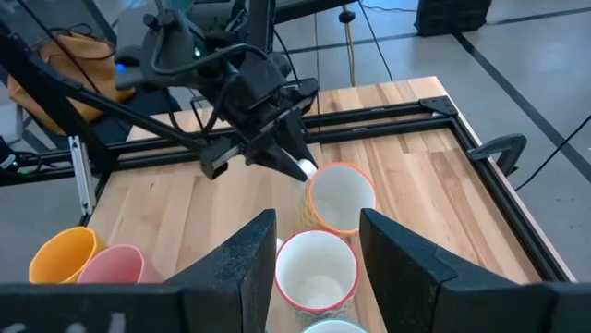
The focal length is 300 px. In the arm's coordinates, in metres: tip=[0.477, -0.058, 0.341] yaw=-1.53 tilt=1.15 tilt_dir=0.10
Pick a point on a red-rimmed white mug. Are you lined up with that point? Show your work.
Red-rimmed white mug: pixel (317, 265)
Where the gripper would land if lowered vertically: below the image
Gap right in the image ~ -0.012 m
Gap up in the image ~ 0.106 m
Image right, in the arm's axes = (cos(yaw), sin(yaw)) = (cos(-1.53), sin(-1.53)) = (0.041, -0.999)
Image up, in the arm's axes = (-sin(yaw), cos(yaw)) = (0.999, 0.041)
Move = gap right * image right + gap up * image up = -0.012 * (0.041, -0.999) + 0.106 * (0.999, 0.041) = (0.105, 0.016) m
Target = tip + move = (0.477, -0.058) + (0.105, 0.016) = (0.582, -0.042) m
Length of the move = sqrt(0.105**2 + 0.016**2) = 0.106 m
Lined up (within 0.02 m)? 0.106 >= 0.02, so no
